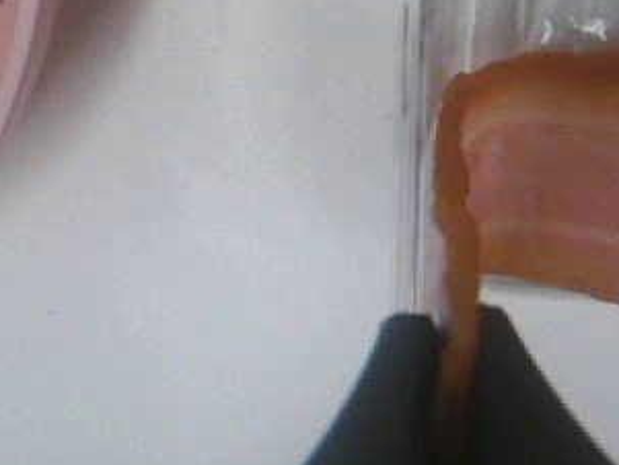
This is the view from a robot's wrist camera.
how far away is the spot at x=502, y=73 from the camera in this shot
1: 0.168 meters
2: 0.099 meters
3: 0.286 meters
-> 1
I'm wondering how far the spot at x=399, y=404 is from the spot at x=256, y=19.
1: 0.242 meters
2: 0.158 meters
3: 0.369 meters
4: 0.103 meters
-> 4
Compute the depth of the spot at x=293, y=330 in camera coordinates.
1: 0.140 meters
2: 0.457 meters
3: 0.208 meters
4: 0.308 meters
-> 3
